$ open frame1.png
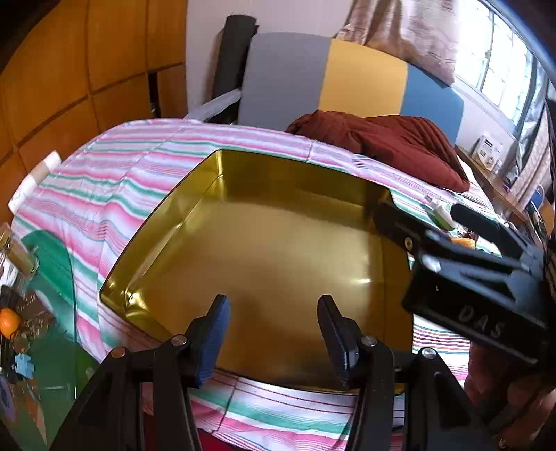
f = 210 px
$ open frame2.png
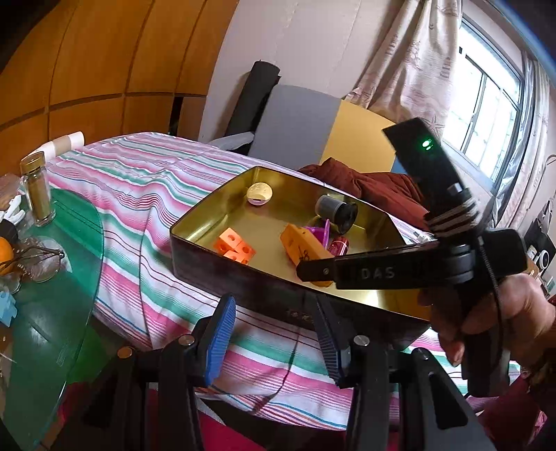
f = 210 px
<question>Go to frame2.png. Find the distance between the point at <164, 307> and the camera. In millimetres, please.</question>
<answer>160</answer>
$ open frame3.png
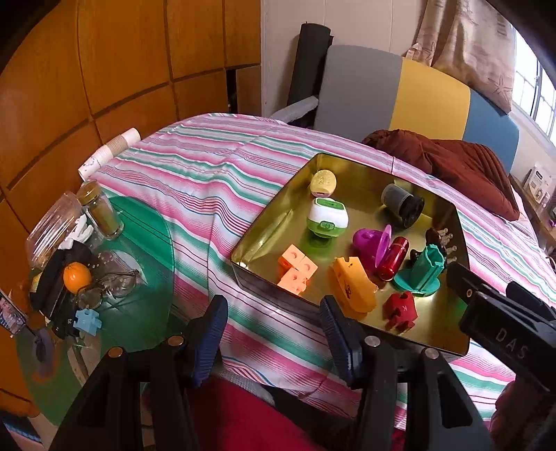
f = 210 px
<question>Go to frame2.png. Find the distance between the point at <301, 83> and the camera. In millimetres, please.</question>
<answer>1039</answer>
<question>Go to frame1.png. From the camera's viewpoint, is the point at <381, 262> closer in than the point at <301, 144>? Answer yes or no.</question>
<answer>yes</answer>
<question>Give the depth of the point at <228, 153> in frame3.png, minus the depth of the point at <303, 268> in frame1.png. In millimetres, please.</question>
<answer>206</answer>
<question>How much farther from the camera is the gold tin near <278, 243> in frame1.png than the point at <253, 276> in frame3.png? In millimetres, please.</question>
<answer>65</answer>
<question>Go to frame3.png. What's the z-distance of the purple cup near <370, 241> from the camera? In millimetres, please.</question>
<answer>235</answer>
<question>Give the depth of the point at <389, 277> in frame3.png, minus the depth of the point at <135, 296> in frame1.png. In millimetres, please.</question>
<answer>40</answer>
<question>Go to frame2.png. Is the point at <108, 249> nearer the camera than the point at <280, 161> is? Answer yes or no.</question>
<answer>yes</answer>
